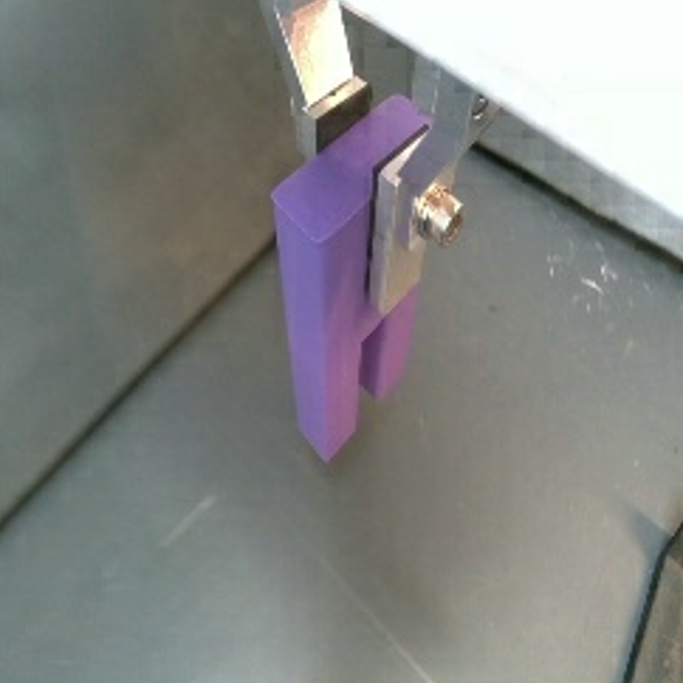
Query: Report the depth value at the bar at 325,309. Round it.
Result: 14 cm
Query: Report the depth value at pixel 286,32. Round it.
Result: 12 cm
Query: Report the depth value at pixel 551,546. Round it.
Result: 21 cm
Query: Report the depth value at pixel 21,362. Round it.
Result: 21 cm
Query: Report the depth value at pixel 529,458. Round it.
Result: 23 cm
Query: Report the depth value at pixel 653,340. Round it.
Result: 26 cm
